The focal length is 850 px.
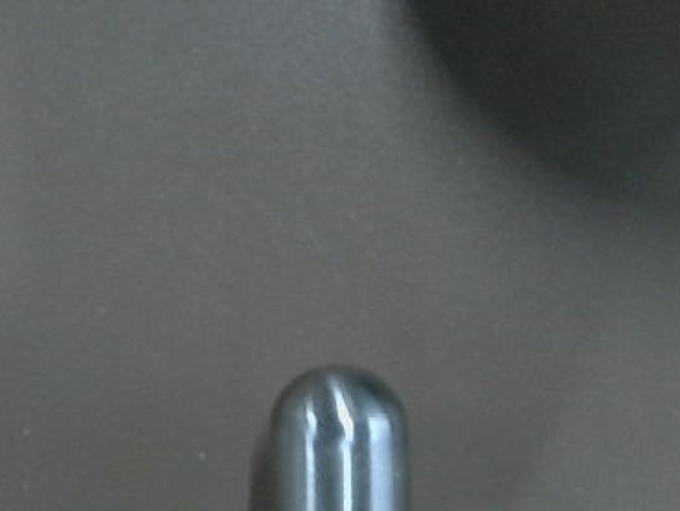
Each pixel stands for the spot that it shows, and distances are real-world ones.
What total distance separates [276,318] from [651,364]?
7.6 cm

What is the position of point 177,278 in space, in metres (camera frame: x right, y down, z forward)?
(-0.033, 0.005, 0.169)

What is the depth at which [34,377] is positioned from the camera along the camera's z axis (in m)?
0.17

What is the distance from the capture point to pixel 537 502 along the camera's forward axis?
0.17 m

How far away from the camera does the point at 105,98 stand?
0.17 m

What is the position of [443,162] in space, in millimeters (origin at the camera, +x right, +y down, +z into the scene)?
(21, -18, 173)

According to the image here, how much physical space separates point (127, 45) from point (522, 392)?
106 millimetres

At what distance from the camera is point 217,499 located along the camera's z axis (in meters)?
0.17

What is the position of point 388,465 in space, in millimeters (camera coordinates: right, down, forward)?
(9, 37, 150)

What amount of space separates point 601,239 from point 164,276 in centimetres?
8.8

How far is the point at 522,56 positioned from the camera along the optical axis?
174 mm

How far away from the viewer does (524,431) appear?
0.573 ft

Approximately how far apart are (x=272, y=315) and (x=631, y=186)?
7.6cm

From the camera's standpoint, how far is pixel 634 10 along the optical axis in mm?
175

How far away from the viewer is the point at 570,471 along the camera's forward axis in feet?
0.58

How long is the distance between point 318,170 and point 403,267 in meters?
0.03

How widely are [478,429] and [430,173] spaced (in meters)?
0.05

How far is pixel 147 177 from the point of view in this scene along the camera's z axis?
0.553ft
